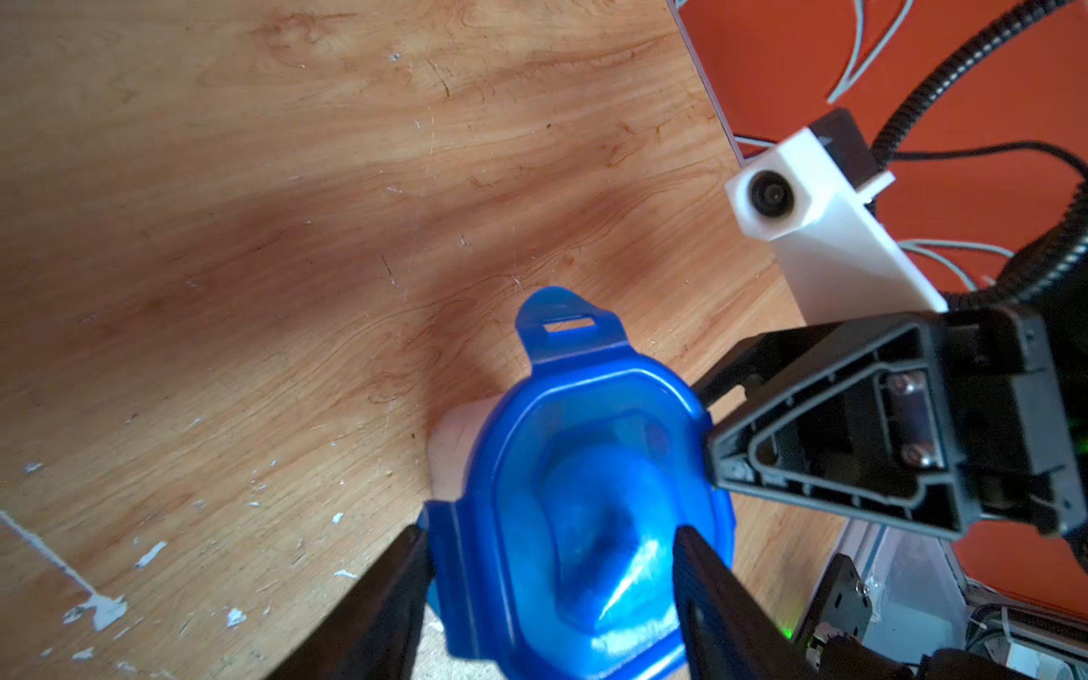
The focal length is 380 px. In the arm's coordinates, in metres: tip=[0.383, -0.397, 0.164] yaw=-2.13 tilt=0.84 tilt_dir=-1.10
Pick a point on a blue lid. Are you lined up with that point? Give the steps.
Blue lid: pixel (583, 477)
Spot straight below the gripper: (539, 539)
Error right in the image ≈ 0.013 m
Error up in the image ≈ 0.014 m
Image right, in the arm's axes = (cos(yaw), sin(yaw)) = (cos(-2.13), sin(-2.13)) = (-0.531, -0.848)
Image up, in the arm's axes = (-sin(yaw), cos(yaw)) = (0.848, -0.531)
Move = error right × image right + error up × image up = 0.013 × (-0.531, -0.848) + 0.014 × (0.848, -0.531) = (0.005, -0.018) m
Target = tip + move = (0.383, -0.397) + (0.005, -0.018) = (0.388, -0.415) m
Distance to move = √(0.005² + (-0.018)²) = 0.019 m
Lined up (within 0.02 m)? 0.019 < 0.02, so yes
